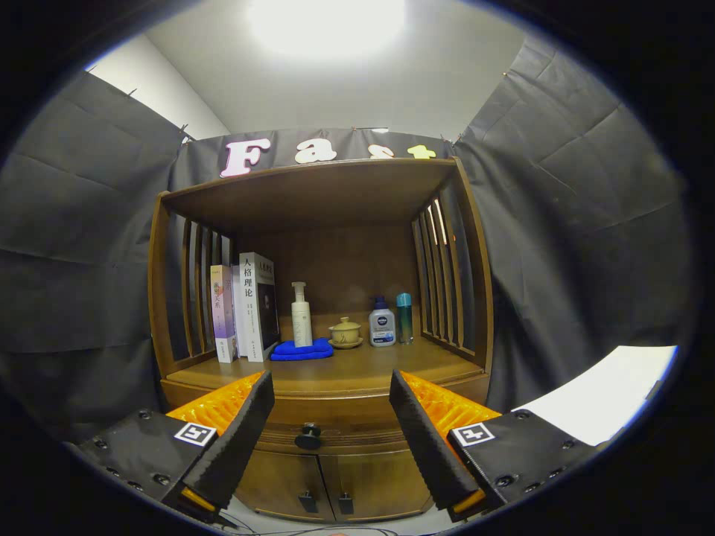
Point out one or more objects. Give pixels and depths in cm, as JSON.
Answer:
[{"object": "small lidded teacup", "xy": [345, 333], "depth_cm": 56.2}, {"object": "dark round knob", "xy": [307, 436], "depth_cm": 25.1}, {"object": "countertop stand books", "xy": [249, 305], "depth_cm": 47.3}, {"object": "white-and-blue bottle", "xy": [381, 323], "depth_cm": 57.4}, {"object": "white pump bottle", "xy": [301, 316], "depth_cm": 55.2}, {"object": "folded blue cloth", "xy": [302, 350], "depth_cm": 49.0}]

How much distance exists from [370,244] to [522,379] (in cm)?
93.6

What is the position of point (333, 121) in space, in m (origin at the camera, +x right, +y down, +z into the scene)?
(-0.278, -2.290, 2.743)

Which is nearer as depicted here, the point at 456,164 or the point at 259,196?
the point at 456,164

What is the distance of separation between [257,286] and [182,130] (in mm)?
1687

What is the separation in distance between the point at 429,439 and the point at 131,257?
1.146m

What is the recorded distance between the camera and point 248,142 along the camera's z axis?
1308mm

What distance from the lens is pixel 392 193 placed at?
1.615 ft

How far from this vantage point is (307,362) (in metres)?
0.460

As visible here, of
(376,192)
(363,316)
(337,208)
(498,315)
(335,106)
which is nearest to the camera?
(376,192)

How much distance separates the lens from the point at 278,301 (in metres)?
0.653

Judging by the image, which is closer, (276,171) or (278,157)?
(276,171)

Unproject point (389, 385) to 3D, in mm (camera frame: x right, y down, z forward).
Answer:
(50, 198, 321)

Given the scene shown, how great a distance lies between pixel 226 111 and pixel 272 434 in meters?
3.826

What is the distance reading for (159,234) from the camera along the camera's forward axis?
337 mm

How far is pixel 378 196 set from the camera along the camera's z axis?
501mm

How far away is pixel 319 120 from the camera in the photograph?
2720 mm

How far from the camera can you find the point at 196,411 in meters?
0.075
